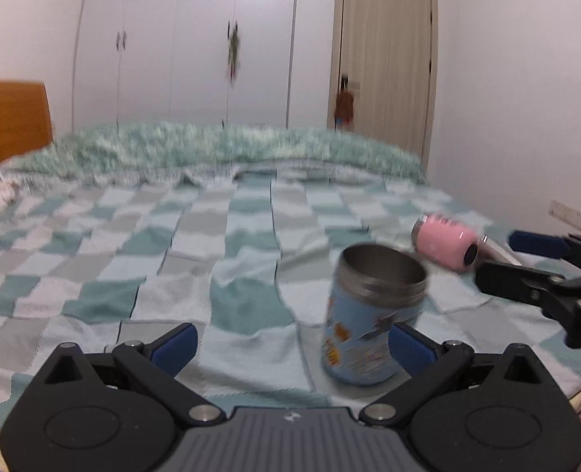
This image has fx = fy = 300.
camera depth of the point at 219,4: 170 centimeters.
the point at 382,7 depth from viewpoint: 184 centimeters.
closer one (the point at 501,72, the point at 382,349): The point at 382,349.
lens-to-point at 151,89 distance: 188 centimeters.
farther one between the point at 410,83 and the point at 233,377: The point at 410,83.
